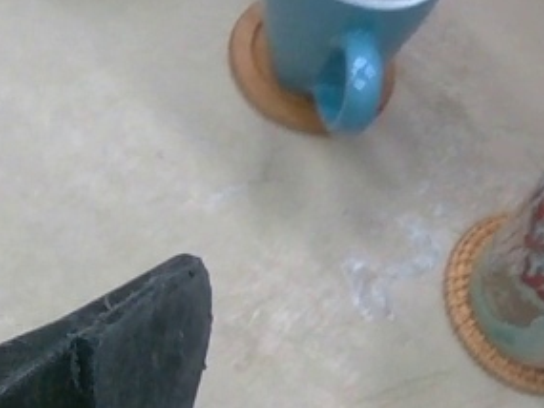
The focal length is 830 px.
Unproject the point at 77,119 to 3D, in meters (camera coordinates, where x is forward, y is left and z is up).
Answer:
(0.420, 0.088, 0.040)

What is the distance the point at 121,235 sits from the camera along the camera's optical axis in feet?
1.308

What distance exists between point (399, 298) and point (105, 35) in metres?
0.198

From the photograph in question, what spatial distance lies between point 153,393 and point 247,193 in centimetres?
29.1

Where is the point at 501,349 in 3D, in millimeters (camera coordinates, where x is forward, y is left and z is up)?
(397, -113, -72)

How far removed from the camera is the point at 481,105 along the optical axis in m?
0.469

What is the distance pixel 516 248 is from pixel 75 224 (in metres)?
0.196

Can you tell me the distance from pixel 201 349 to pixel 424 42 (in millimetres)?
365

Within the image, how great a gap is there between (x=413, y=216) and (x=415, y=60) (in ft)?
0.332

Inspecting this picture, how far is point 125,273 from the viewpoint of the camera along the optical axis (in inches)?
15.41

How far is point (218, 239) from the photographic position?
40.6 cm

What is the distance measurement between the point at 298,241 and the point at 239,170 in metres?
0.046

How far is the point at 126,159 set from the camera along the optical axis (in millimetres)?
416

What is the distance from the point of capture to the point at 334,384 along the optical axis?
385mm

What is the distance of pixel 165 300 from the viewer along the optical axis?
134mm

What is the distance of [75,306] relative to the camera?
1.251 feet

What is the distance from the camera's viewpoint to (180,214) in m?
0.408

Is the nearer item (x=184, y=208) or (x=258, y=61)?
(x=184, y=208)

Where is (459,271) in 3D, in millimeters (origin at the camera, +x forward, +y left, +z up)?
(417, -96, -35)
